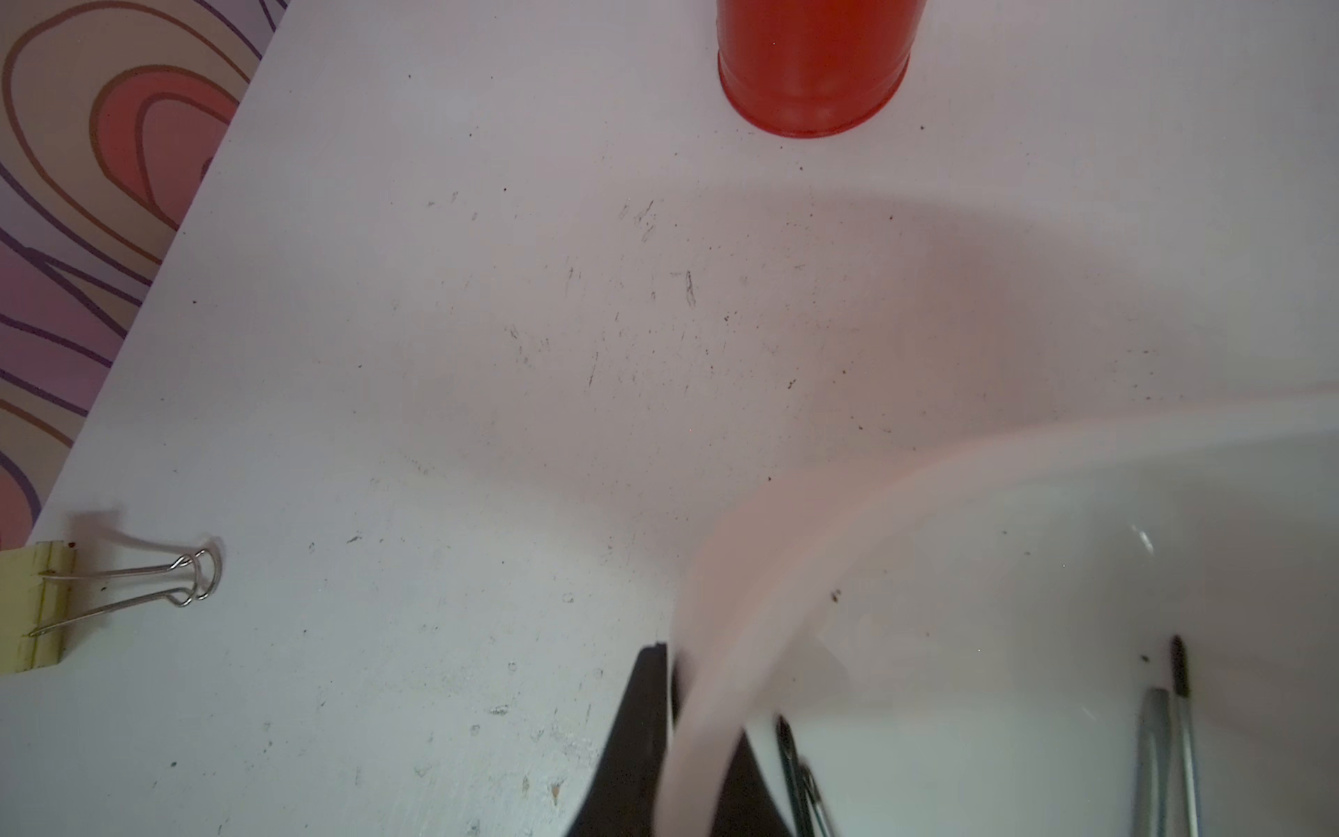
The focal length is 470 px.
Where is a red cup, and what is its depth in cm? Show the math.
Position in the image: (811, 62)
Edges: (718, 68), (906, 68)
Size in pixels = 906 − 718 = 188 px
True size ≈ 8.4 cm
Depth = focal length × true size ÷ size in pixels = 470 × 8.4 ÷ 188 = 21.0 cm
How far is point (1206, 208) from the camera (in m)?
0.189
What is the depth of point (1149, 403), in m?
0.175
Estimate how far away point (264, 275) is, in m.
0.257
